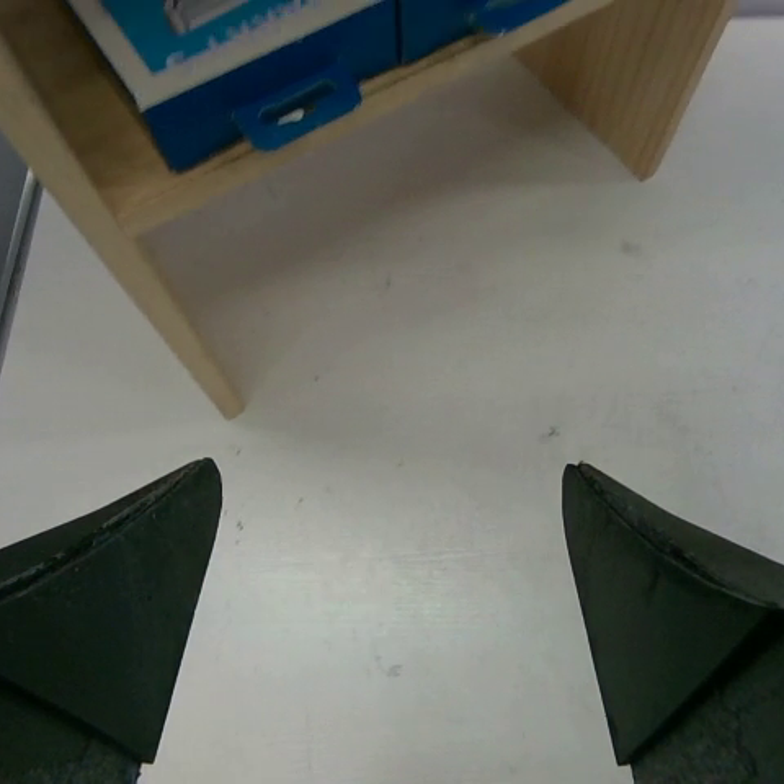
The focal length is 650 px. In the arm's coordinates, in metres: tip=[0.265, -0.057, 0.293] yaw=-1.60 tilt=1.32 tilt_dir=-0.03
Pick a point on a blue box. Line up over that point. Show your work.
Blue box: pixel (427, 25)
Spot straight below the gripper: (409, 611)
Offset right in the picture ≈ 0.007 m
Offset up in the picture ≈ 0.215 m
Picture right, in the arm's axes = (cos(yaw), sin(yaw)) = (cos(-1.60), sin(-1.60)) = (-0.029, -1.000)
Picture up, in the arm's axes = (-sin(yaw), cos(yaw)) = (1.000, -0.029)
Move = offset right * picture right + offset up * picture up = 0.007 * (-0.029, -1.000) + 0.215 * (1.000, -0.029) = (0.215, -0.013) m
Goal = tip + move = (0.265, -0.057) + (0.215, -0.013) = (0.480, -0.070) m
Distance to move = sqrt(0.215^2 + (-0.013)^2) = 0.215 m
Lined up to begin with (within 0.02 m)? 0.215 >= 0.02, so no
